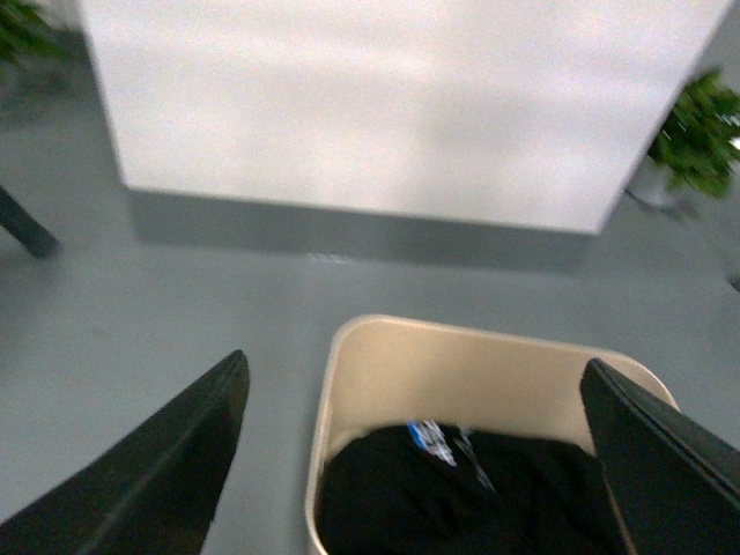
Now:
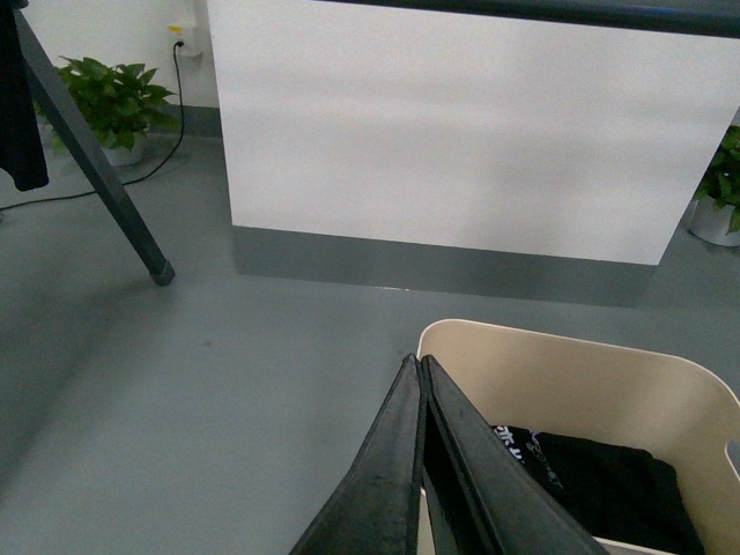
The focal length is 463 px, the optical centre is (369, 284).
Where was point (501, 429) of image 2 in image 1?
[431, 428]
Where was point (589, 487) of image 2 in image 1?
[519, 486]
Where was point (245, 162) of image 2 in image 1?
[133, 110]
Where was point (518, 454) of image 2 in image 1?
[450, 456]
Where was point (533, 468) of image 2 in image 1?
[465, 472]
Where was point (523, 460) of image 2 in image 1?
[455, 462]
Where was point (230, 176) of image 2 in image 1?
[116, 127]
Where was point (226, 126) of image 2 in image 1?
[103, 60]
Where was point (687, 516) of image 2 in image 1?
[614, 516]
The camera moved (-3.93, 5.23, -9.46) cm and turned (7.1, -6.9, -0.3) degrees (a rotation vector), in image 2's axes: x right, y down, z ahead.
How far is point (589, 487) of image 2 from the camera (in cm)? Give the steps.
Same point in image 1: (519, 486)
Lens distortion: small
Without the rotation = (519, 486) rotated by (-7.1, 6.9, 0.3) degrees = (595, 572)
Shift in y = 572 - 487 = 85 px
Pixels from centre = 572 - 284 = 288 px
Depth = (focal length · move down - pixels from centre · move ahead) / shift = (463 · 5.23 - 288 · (-9.46)) / 85 = (2421.49 - (-2724.48)) / 85 = 5145.97 / 85 = 60.5 cm
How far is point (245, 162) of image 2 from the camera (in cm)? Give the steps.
Same point in image 1: (133, 110)
Lens distortion: small
Without the rotation = (133, 110) rotated by (-7.1, 6.9, 0.3) degrees = (207, 179)
Shift in x = 207 - 245 = -38 px
Pixels from centre = 207 - 369 = -162 px
Depth = (focal length · move right - pixels from centre · move ahead) / shift = (463 · (-3.93) - (-162) · (-9.46)) / (-38) = (-1819.59 - 1532.52) / (-38) = -3352.11 / (-38) = 88.2 cm
